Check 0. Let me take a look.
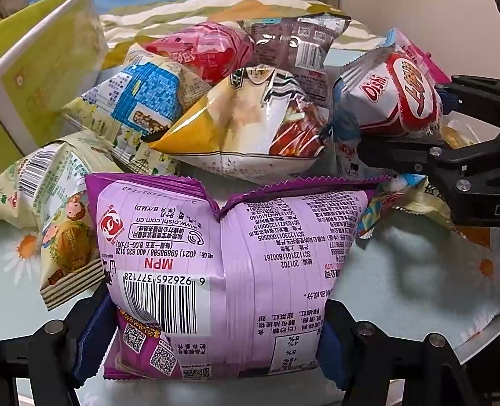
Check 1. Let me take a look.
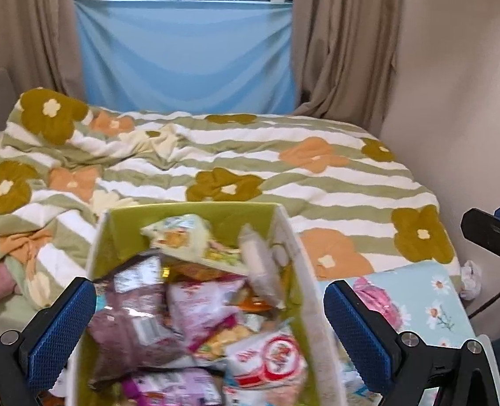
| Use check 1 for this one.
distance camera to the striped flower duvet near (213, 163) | 987 mm |
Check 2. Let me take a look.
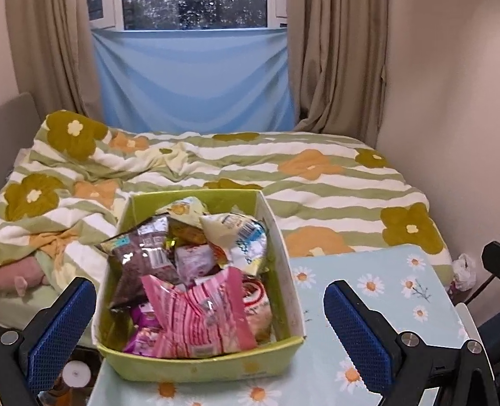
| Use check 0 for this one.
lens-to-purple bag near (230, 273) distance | 82 mm |
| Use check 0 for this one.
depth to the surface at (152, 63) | 185 mm |
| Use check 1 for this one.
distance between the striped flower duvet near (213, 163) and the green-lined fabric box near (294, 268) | 712 mm |
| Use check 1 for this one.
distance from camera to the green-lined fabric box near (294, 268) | 342 mm |
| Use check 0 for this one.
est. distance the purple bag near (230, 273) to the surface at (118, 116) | 152 mm |
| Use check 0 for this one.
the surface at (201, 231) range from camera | 90 mm |
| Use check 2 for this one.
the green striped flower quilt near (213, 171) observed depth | 1171 mm |
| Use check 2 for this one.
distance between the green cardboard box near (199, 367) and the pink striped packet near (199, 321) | 67 mm |
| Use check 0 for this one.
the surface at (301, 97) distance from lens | 164 mm |
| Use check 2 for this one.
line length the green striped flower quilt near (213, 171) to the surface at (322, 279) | 776 mm |
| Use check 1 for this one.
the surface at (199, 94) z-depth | 1426 mm |
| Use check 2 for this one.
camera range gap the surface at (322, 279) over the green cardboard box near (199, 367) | 250 mm |
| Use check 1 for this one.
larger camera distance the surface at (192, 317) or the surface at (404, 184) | the surface at (404, 184) |
